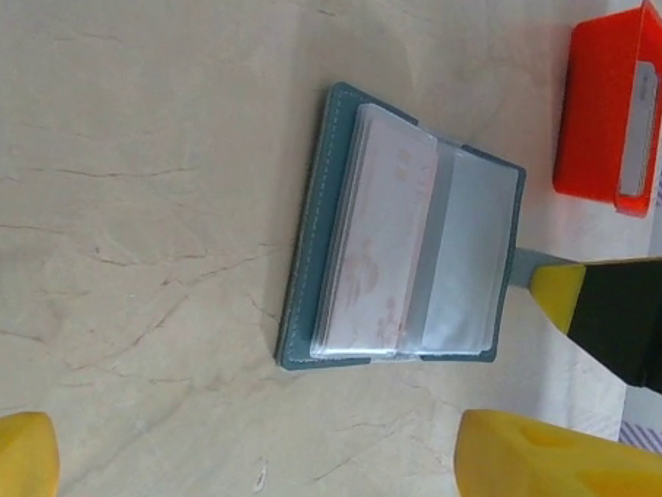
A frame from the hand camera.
Q1. If this photo were rotated 90 degrees clockwise, would the grey credit card located at (640,133) end up nearer the bottom or top?
A1. bottom

Q2. What sign is the small red tray located at (607,107)'s horizontal offset from centre if leftward counts as positive, positive or negative?
A2. negative

